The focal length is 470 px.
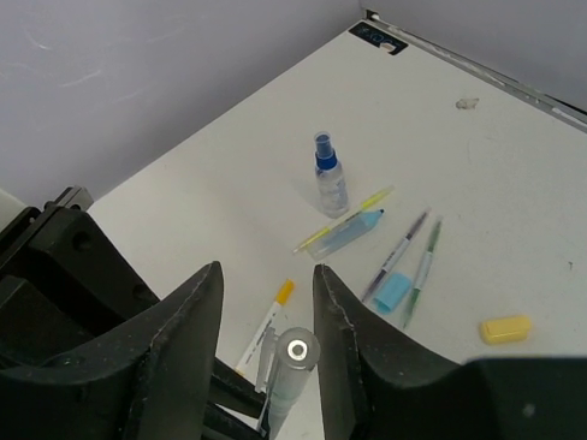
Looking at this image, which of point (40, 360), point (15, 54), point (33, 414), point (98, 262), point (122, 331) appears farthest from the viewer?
point (15, 54)

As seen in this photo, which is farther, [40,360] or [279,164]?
[279,164]

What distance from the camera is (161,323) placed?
0.307 feet

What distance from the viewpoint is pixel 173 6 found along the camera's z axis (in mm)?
642

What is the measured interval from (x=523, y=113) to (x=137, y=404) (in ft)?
2.20

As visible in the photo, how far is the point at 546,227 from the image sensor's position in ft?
1.74

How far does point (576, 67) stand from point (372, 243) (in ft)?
1.15

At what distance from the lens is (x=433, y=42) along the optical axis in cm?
76.0

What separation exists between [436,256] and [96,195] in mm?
526

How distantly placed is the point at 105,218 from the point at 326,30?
49.4 cm

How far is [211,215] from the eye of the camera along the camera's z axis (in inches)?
24.98

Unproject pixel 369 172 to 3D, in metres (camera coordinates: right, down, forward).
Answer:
(0.100, -0.062, 0.622)

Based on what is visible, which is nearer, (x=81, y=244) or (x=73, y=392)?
(x=73, y=392)

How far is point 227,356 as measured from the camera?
1.702 ft

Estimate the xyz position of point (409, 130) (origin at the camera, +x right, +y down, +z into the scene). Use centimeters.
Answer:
(15.9, -12.3, 64.8)

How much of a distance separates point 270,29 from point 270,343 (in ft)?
1.66

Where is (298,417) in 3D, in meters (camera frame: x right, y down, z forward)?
(0.005, 0.197, 0.467)

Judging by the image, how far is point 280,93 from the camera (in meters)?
0.74

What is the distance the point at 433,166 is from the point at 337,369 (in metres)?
0.56

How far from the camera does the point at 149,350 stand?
0.261ft

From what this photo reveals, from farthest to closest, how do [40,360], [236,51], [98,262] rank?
[236,51], [98,262], [40,360]

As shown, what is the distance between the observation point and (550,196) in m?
0.55

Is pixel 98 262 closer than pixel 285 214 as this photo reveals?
Yes
